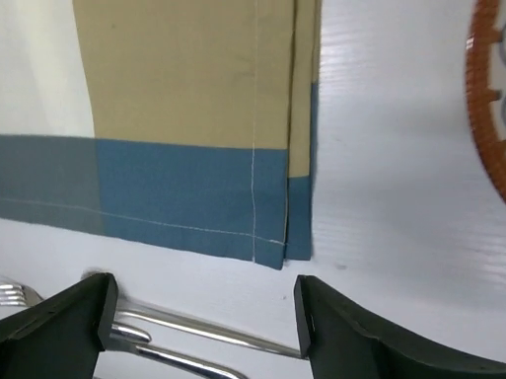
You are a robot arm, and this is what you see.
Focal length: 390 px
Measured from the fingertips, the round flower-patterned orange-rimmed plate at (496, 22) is 16 cm away.
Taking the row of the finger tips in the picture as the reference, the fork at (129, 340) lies below it.
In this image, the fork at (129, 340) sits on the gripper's left.
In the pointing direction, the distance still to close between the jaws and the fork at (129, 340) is 7 cm.
